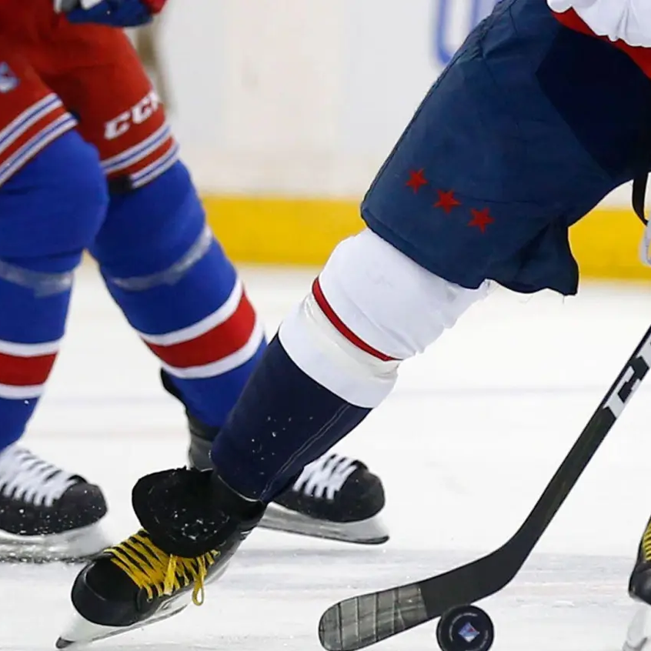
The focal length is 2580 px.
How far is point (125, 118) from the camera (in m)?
3.971
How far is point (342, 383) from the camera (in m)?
3.308
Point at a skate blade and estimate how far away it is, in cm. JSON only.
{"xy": [13, 544], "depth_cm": 396.2}
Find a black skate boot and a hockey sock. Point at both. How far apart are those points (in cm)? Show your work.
Black skate boot: pixel (311, 494), depth ≈ 399.1 cm
Hockey sock: pixel (13, 297), depth ≈ 383.0 cm
Gap across the image ≈ 53.2 cm
Depth gap = 399.1 - 383.0 = 16.1 cm
Distance = √(gap across the image² + depth gap²) = √(53.2² + 16.1²) = 55.6 cm
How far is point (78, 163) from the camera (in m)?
3.810
